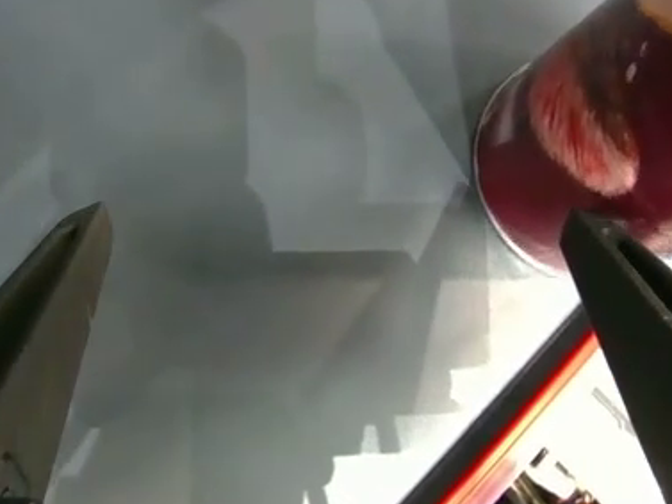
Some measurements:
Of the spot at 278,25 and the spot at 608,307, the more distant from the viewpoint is the spot at 278,25.
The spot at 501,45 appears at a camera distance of 17.9 centimetres.
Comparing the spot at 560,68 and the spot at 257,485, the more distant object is the spot at 257,485.
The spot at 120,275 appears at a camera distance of 15.9 centimetres.
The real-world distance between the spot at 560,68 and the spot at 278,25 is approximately 8.2 centimetres.
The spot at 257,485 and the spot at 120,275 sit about 6.9 centimetres from each other.
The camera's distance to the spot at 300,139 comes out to 17.0 centimetres.
